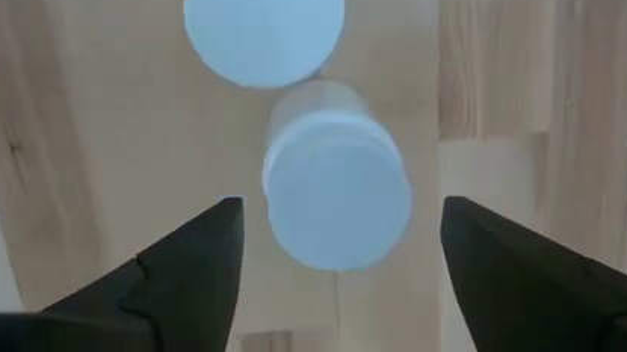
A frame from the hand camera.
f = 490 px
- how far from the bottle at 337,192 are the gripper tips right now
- 0.011 meters.
